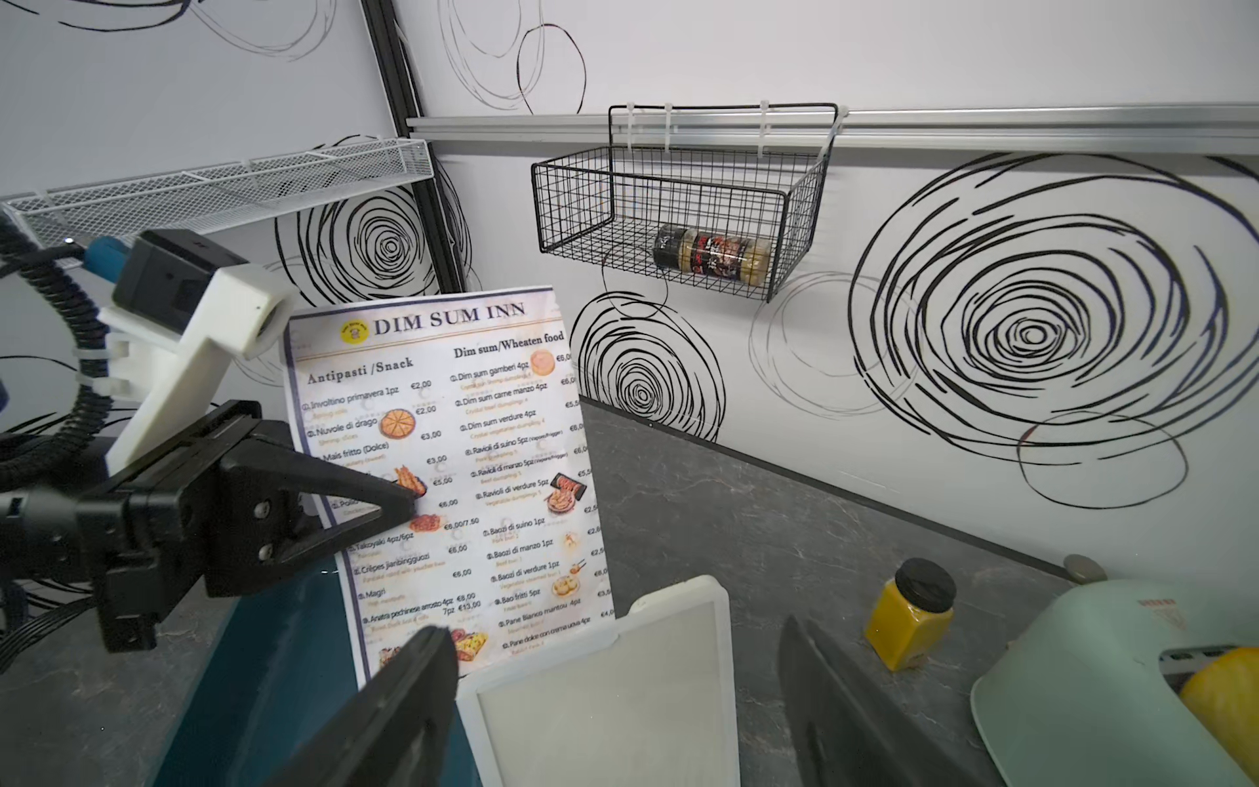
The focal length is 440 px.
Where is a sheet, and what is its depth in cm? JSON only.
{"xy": [450, 464], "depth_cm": 23.7}
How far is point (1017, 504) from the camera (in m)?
0.522
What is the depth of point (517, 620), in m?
0.256
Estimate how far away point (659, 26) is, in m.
0.500
